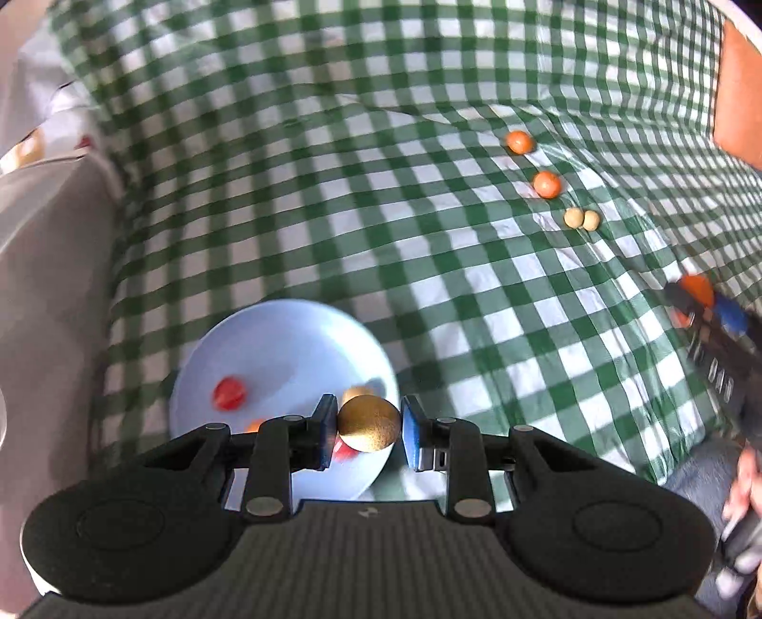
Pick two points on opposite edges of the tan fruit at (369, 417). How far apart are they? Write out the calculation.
Physical size ~ 2.3 cm
Edges: (369, 394), (369, 451)
Size in pixels = 451 - 394 = 57 px
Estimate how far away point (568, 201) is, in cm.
40.7
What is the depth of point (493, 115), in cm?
47.3
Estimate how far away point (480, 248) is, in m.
0.376
